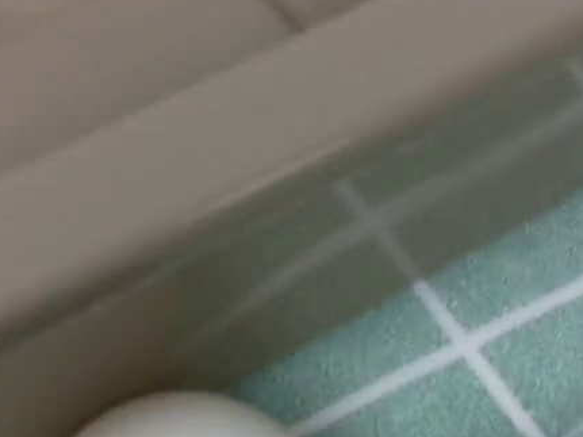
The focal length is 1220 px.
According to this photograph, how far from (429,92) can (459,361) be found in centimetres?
9.6

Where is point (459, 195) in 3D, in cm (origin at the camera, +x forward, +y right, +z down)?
(17.7, 2.4, -0.3)

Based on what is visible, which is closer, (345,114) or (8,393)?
(345,114)

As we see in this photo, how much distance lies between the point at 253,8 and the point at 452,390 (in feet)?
0.308

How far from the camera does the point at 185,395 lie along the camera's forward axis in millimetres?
164

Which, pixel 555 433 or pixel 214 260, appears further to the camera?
pixel 555 433

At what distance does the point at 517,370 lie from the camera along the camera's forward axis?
197mm

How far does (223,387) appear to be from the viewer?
0.633 ft

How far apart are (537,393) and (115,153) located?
0.110m

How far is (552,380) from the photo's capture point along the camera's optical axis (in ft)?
0.642

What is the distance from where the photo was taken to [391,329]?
0.203 meters

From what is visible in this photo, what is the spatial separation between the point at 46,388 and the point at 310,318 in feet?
0.176

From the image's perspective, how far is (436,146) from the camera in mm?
151

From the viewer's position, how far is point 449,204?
0.584 ft

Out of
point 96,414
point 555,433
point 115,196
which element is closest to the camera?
point 115,196

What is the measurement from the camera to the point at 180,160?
0.104 metres

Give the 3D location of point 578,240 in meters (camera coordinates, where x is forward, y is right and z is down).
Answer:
(0.213, 0.050, 0.004)

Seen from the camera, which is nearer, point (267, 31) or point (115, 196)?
point (115, 196)

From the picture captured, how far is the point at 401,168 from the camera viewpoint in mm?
150

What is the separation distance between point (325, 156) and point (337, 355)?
0.320 ft

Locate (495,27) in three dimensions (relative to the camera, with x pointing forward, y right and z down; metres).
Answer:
(0.114, 0.019, -0.017)

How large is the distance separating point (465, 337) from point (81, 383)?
2.90 inches

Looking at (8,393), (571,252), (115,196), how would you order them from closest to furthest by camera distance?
(115,196), (8,393), (571,252)
